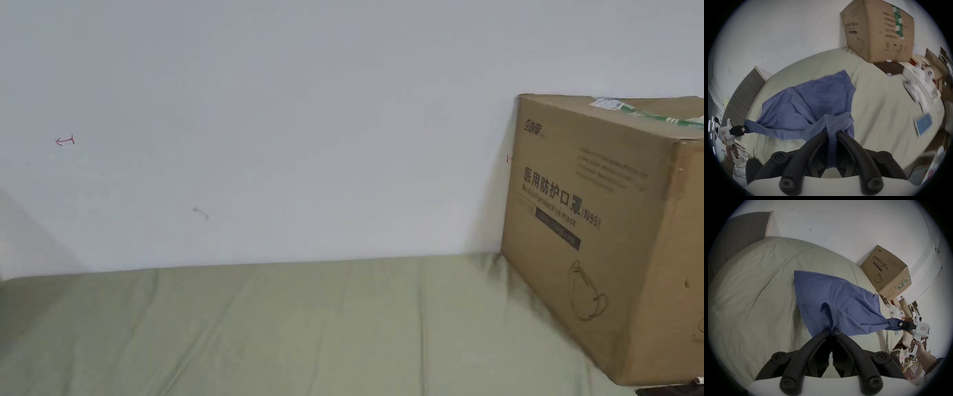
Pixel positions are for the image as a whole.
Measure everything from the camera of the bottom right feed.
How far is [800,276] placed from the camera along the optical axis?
0.859 ft

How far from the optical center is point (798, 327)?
0.18 m

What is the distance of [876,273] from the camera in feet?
2.58

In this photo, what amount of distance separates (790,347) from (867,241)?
4.191 ft

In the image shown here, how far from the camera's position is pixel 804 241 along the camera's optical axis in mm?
661

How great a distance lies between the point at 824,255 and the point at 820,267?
264mm

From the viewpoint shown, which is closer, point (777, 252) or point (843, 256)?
point (777, 252)

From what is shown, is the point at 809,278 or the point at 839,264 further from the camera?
the point at 839,264

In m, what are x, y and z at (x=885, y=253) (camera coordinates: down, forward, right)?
(-0.595, 0.651, 0.731)

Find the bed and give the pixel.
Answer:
[751, 292]

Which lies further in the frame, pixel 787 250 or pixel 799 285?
pixel 787 250

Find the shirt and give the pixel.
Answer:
(835, 300)

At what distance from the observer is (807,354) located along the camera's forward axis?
50 mm

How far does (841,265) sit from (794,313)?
1.981ft

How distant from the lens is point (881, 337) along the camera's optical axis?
32.4cm

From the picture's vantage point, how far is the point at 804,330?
0.18 m

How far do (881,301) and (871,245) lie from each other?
845mm

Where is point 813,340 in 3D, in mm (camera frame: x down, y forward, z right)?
(49, 73, -20)

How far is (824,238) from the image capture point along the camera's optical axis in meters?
0.69
